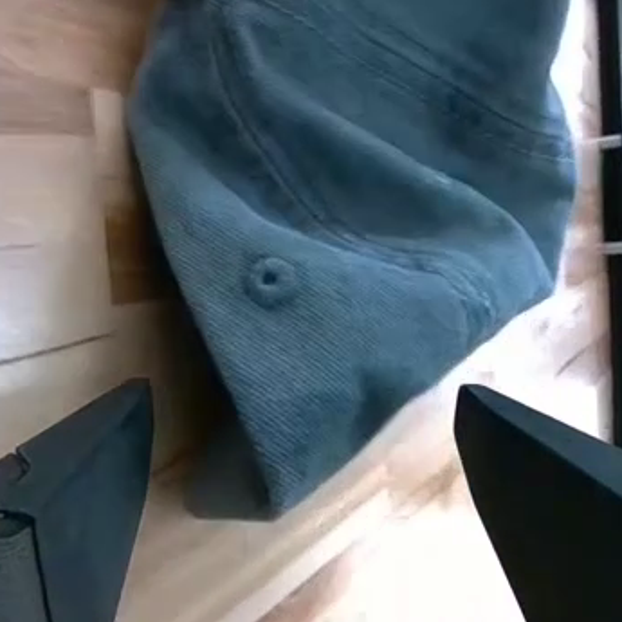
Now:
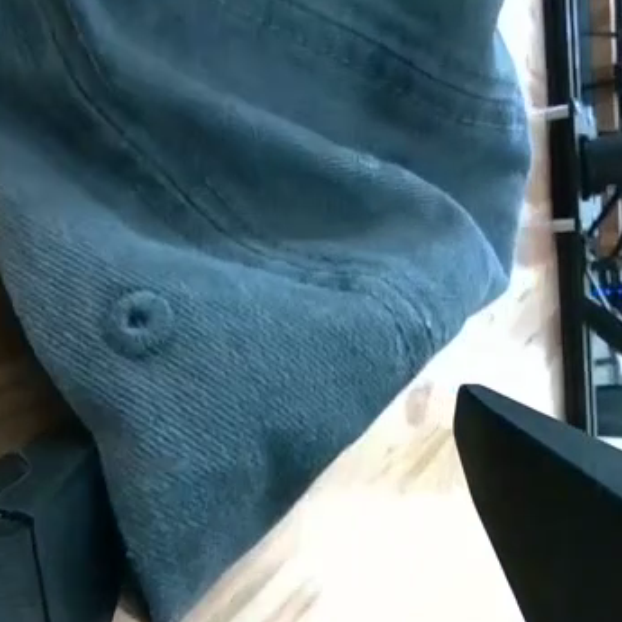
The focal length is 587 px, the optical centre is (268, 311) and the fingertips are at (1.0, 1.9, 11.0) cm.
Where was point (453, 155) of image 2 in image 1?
[509, 180]
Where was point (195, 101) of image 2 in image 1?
[315, 119]
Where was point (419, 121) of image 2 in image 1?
[483, 149]
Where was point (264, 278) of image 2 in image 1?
[358, 258]
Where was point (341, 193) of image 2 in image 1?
[417, 201]
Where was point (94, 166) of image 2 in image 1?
[230, 165]
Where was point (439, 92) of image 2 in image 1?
[500, 127]
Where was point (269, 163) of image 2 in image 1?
[363, 172]
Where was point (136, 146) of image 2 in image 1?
[265, 151]
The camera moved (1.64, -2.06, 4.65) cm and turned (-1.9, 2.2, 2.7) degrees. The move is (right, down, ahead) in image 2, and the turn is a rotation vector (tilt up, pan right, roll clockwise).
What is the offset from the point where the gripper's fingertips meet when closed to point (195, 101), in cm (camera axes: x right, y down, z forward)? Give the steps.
Same point in image 1: (315, 119)
Lens distortion: small
With the camera's turn undone = (315, 119) rotated by (1.9, -2.2, -2.7) degrees = (283, 96)
Parallax in x = 283 − 195 = 88 px
Pixels from centre = 283 − 268 = 15 px
Depth = (focal length × move right − pixels from centre × move ahead) / parallax = (587 × 1.64 − 15 × 4.65) / 88 = (962.68 − 69.75) / 88 = 892.93 / 88 = 10.1 cm
Right of the camera = (x − centre x) × depth / focal length = (195 − 268) × 10.1 / 587 = -1.3 cm
Down from the camera = (y − centre y) × depth / focal length = (101 − 311) × 10.1 / 587 = -3.6 cm
Offset = (right, down, depth) − fingertips = (-1.3, -3.6, 10.1) − (1.0, 1.9, 11.0) = (-2.3, -5.5, -0.9) cm
Between the fingers? no
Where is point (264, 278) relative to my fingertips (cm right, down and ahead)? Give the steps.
Same point in image 1: (358, 258)
Lens distortion: small
With the camera's turn undone = (358, 258) rotated by (1.9, -2.2, -2.7) degrees = (332, 235)
Parallax in x = 332 − 264 = 68 px
Pixels from centre = 332 − 268 = 64 px
Depth = (focal length × move right − pixels from centre × move ahead) / parallax = (587 × 1.64 − 64 × 4.65) / 68 = (962.68 − 297.6) / 68 = 665.08 / 68 = 9.8 cm
Right of the camera = (x − centre x) × depth / focal length = (264 − 268) × 9.8 / 587 = -0.1 cm
Down from the camera = (y − centre y) × depth / focal length = (278 − 311) × 9.8 / 587 = -0.6 cm
Offset = (right, down, depth) − fingertips = (-0.1, -0.6, 9.8) − (1.0, 1.9, 11.0) = (-1.1, -2.5, -1.2) cm
Between the fingers? no
